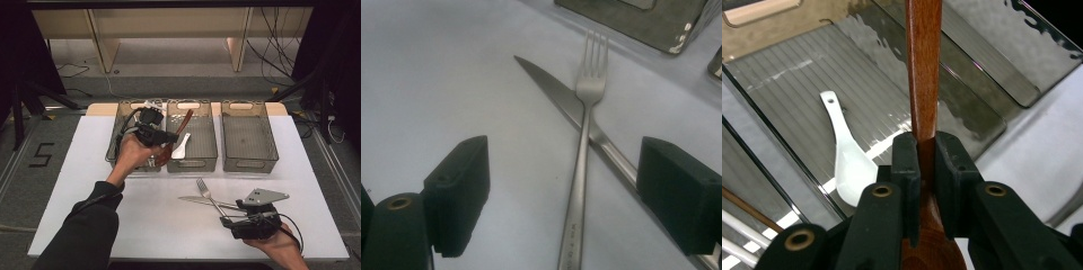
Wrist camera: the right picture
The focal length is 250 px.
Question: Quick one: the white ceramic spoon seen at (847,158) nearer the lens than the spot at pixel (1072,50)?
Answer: Yep.

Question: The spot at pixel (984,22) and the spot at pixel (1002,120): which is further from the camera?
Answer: The spot at pixel (984,22).

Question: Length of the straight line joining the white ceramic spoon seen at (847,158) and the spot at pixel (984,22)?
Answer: ~11.7 in.

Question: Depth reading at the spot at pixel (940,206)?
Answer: ~3.4 in.

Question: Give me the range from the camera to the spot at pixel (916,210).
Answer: ~3.0 in.

